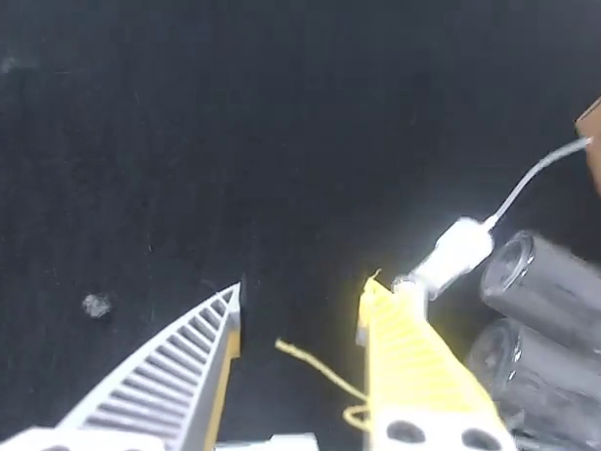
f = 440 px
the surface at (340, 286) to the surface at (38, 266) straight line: 13.8 centimetres
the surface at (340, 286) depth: 21.8 centimetres
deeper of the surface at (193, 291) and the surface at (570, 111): the surface at (570, 111)
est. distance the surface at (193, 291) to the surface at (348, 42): 18.7 centimetres
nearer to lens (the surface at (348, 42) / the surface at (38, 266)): the surface at (38, 266)
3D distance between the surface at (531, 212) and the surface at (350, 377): 14.5 centimetres
